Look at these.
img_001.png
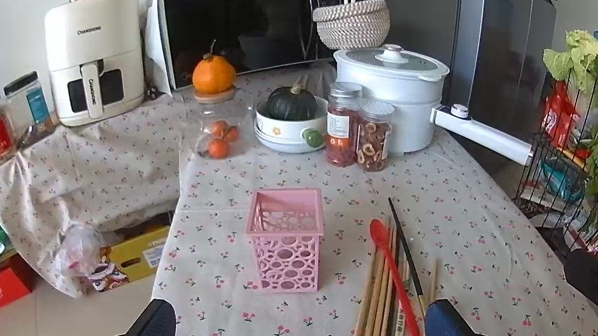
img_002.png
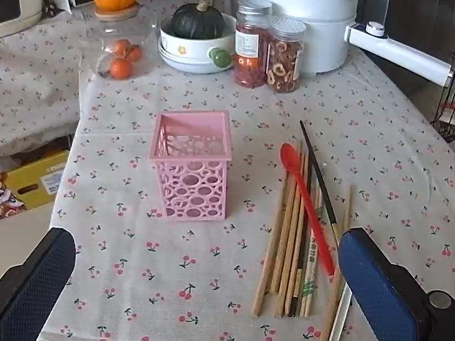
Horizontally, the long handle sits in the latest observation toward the right.
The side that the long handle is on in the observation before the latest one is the right.
